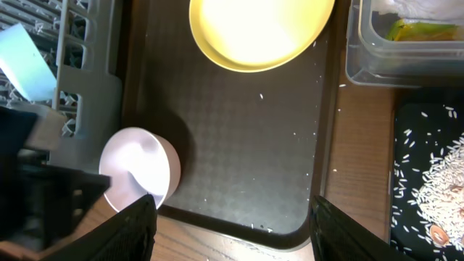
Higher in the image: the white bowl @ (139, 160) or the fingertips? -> In the image, the white bowl @ (139, 160) appears higher than the fingertips.
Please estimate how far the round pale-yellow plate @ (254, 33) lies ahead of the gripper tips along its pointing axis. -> 26.0 centimetres.
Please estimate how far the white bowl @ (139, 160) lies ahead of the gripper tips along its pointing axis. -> 23.4 centimetres.
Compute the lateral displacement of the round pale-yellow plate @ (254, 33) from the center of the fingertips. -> I'd say 3.0 centimetres to the right.
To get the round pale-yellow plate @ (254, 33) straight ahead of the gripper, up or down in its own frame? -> The gripper should go up.
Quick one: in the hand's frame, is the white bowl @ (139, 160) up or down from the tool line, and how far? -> It's 12.1 centimetres down in the gripper's frame.
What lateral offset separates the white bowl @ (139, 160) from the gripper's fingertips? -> Close to 13.9 centimetres to the left.
